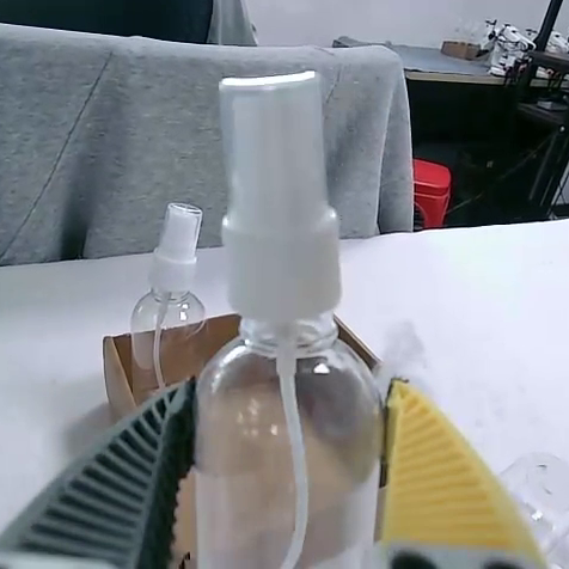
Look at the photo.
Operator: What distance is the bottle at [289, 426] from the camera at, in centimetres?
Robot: ~10.9 centimetres.
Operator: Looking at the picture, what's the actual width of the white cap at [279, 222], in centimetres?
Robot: ~1.8 centimetres.
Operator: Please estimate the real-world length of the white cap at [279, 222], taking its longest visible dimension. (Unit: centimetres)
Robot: ~4.3 centimetres.
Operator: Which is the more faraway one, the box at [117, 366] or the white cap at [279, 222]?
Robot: The box.
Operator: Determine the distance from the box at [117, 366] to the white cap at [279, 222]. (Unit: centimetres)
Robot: ~29.2 centimetres.
